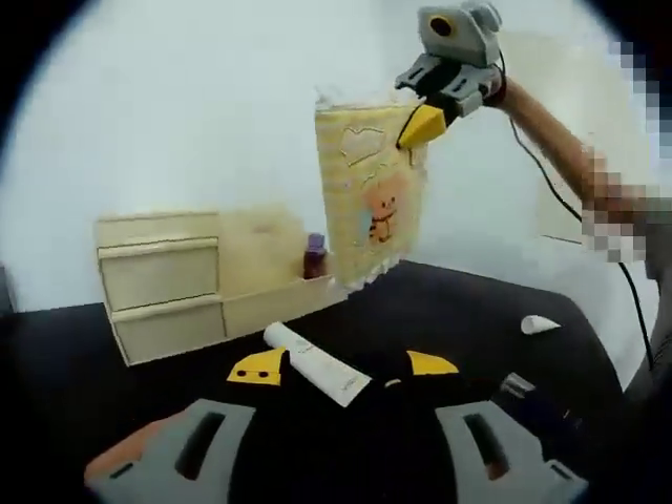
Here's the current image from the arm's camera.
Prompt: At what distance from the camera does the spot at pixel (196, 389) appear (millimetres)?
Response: 136 mm

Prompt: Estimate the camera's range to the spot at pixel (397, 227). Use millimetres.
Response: 211 mm

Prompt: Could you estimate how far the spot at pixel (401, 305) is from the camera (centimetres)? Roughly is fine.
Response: 36 cm

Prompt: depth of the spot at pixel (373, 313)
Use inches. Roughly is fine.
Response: 13 in

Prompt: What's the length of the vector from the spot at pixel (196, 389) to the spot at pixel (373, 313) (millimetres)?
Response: 261 mm

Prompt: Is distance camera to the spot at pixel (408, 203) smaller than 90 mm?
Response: no

